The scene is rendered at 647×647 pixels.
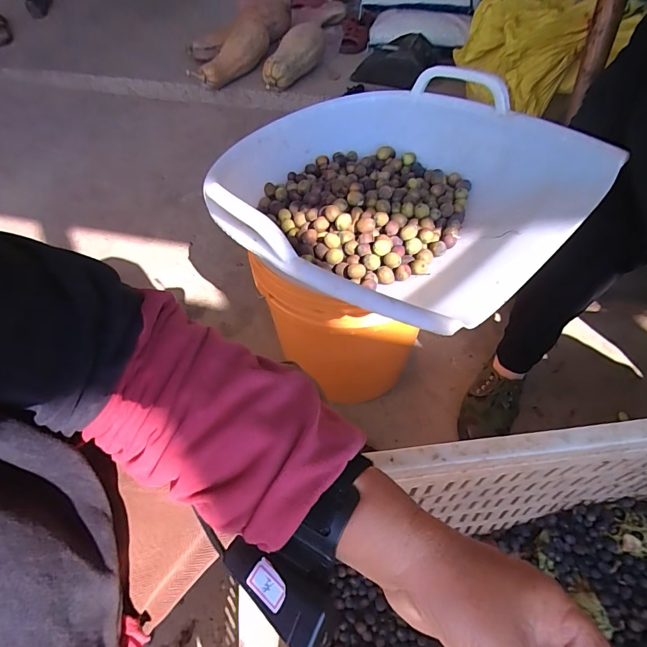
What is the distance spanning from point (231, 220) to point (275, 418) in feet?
0.856

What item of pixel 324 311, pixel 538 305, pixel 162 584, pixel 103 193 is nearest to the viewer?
pixel 162 584

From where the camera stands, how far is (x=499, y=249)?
1.434ft

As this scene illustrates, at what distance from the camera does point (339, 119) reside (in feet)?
2.101

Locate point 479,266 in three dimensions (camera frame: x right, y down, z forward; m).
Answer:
(0.163, -0.059, 0.425)

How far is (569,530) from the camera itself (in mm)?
607

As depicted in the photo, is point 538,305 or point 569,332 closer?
point 538,305

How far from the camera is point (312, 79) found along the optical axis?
156.8 cm

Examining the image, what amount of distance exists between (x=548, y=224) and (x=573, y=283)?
0.215m

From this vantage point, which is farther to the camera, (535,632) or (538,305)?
(538,305)

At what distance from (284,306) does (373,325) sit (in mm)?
130

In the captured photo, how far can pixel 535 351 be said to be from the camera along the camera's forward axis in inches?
26.79

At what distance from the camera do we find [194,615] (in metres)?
0.633

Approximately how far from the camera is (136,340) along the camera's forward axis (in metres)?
0.239

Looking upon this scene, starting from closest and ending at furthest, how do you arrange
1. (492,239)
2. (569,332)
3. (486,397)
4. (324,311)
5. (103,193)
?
(492,239)
(324,311)
(486,397)
(569,332)
(103,193)

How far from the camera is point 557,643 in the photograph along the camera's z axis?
20.9cm

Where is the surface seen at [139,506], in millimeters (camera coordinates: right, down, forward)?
(-141, 140, 311)

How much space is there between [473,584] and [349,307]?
0.376 m

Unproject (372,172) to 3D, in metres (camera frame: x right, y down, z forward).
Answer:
(0.076, -0.236, 0.633)

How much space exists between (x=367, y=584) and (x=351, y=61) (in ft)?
6.161

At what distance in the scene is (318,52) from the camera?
4.951 feet

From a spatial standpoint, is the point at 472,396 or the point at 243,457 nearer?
the point at 243,457

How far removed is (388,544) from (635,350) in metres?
0.935
